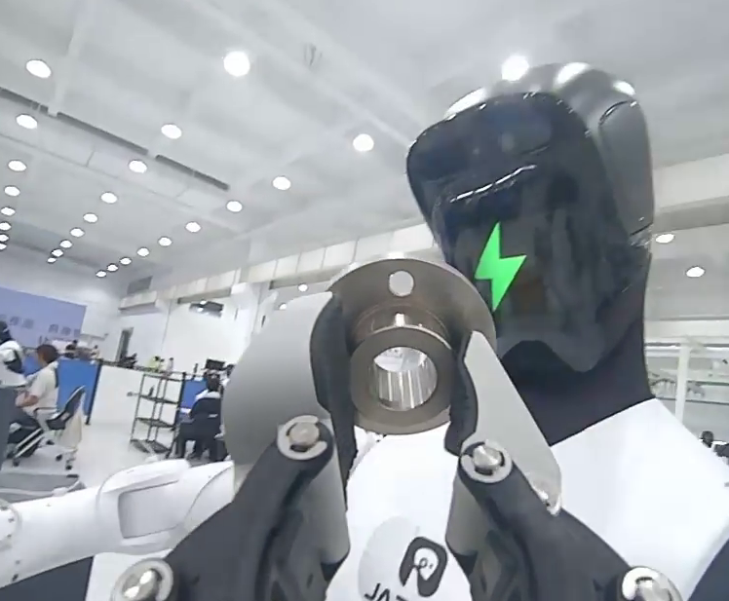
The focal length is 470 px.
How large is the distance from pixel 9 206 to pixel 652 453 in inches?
424.63

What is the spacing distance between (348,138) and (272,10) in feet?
6.338

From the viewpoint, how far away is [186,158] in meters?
7.819

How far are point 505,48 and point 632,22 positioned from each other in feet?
4.399

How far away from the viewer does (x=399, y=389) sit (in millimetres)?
139

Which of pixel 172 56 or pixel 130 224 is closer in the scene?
pixel 172 56

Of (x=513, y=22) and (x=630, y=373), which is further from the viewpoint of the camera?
(x=513, y=22)

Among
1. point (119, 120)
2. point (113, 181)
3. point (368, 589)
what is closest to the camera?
point (368, 589)

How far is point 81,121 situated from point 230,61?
2987mm

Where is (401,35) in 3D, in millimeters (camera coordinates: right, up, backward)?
(420, 3013, -5496)

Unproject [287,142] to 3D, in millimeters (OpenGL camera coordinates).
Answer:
(-1143, 2336, -7206)

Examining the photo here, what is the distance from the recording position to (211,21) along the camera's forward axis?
18.491 feet

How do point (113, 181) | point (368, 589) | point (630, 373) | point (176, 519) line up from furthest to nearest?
point (113, 181), point (176, 519), point (630, 373), point (368, 589)

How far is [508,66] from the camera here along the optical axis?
561.6 centimetres

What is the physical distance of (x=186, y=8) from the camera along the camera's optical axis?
217.73 inches

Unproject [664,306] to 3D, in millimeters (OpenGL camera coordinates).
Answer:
(5031, -80, -7461)

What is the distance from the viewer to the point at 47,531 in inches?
19.40

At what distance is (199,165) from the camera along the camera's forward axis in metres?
7.945

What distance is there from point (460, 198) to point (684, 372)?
8671 millimetres

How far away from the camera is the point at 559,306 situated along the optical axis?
1.060 ft

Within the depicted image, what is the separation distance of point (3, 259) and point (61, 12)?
458.6 cm

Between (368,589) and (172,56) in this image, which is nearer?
(368,589)

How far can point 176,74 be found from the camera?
637.1 cm
